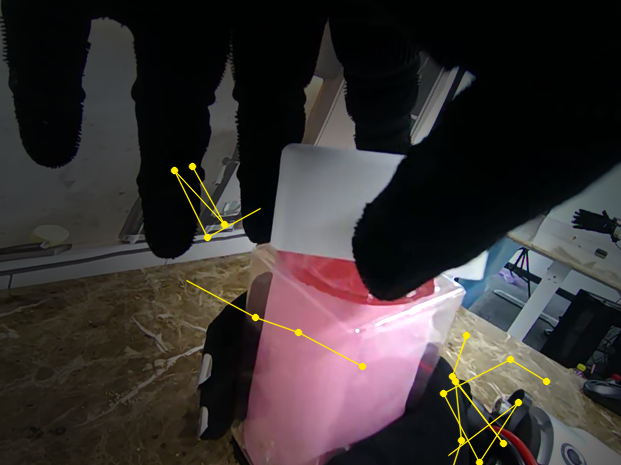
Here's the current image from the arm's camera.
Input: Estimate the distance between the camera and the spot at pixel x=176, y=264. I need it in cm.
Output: 62.7
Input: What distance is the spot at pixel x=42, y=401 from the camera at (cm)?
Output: 34.8
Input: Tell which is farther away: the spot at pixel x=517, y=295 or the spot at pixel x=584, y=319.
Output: spot at pixel x=517, y=295
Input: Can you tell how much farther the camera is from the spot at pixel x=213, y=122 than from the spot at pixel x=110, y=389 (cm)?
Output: 15.6
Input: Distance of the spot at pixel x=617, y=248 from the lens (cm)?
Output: 220.2
